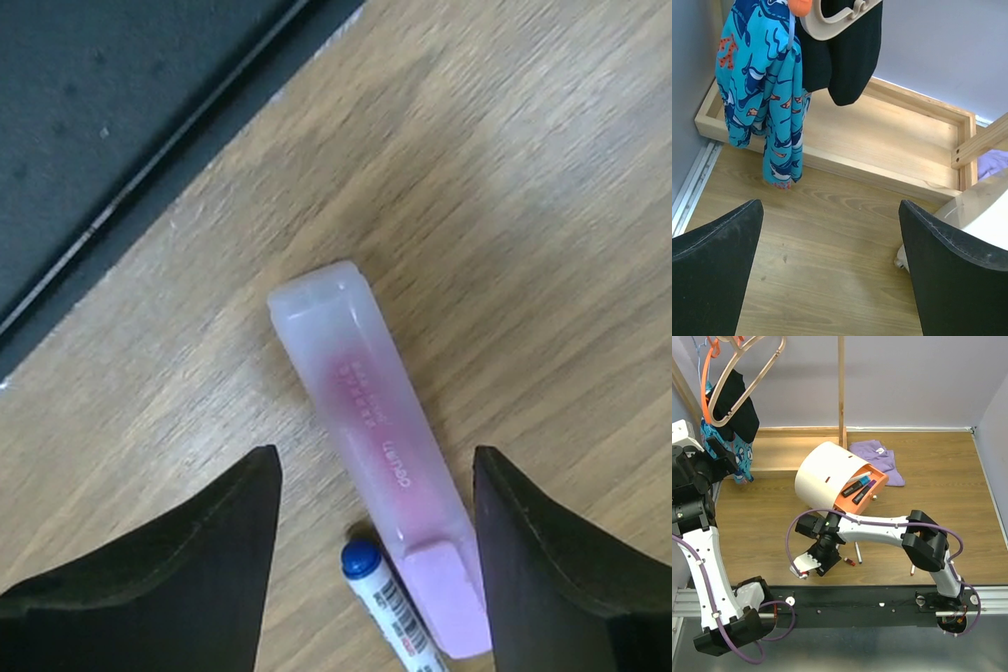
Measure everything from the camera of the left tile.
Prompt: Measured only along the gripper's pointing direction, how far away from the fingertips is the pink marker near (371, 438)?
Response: approximately 0.7 cm

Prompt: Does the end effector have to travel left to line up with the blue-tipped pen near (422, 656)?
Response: no

